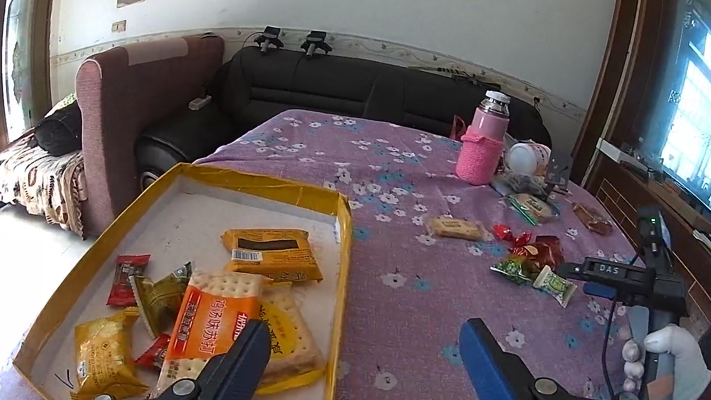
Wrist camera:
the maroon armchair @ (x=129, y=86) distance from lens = 90.6 cm
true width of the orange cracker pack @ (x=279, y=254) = 7.7 cm
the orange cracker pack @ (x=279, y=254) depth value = 28.6 cm
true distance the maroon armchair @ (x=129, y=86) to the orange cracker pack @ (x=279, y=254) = 125.8 cm
